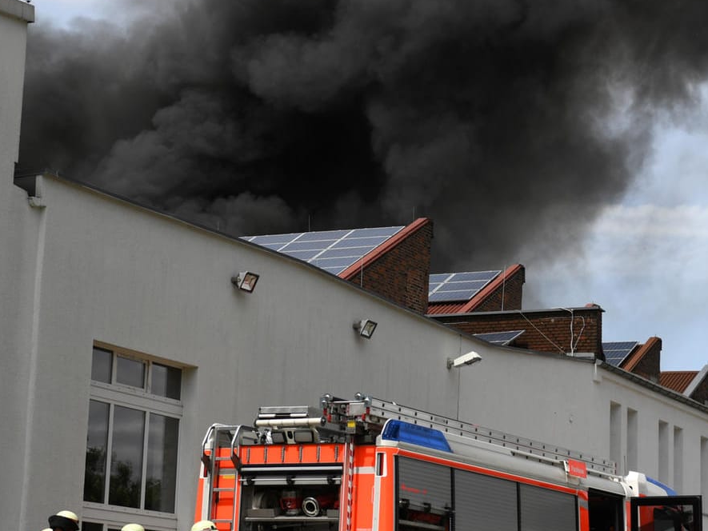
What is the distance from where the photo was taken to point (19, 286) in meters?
17.2

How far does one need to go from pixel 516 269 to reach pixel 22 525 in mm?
20940

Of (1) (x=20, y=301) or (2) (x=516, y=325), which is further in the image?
(2) (x=516, y=325)

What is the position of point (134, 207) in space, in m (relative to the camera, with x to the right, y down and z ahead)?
(-2.76, -0.73, 18.91)

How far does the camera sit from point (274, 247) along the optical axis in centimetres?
3087

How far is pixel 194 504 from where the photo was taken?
19858 millimetres

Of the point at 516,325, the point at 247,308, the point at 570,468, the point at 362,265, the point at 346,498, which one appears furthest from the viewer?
the point at 516,325

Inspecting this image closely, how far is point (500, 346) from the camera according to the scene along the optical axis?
2792cm

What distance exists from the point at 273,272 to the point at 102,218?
366cm

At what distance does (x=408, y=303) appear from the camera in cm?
2867

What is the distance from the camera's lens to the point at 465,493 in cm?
1445

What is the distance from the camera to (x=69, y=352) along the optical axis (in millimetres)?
17667

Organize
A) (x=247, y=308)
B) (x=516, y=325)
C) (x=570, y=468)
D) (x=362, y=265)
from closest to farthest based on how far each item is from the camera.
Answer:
1. (x=570, y=468)
2. (x=247, y=308)
3. (x=362, y=265)
4. (x=516, y=325)

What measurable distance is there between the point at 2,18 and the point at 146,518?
6.40 meters

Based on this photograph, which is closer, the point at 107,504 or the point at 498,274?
the point at 107,504

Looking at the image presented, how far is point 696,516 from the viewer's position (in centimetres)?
1701

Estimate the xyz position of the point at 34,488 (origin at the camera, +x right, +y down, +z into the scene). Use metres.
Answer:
(-3.61, 2.52, 17.05)

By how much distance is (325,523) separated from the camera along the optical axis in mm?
13717

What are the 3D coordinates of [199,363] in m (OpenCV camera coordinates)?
(-2.02, 1.29, 19.78)

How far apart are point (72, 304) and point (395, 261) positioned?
11101 millimetres

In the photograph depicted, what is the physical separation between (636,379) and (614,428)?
144 cm

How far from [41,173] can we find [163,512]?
15.7 feet

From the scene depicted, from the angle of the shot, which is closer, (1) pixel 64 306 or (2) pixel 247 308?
(1) pixel 64 306
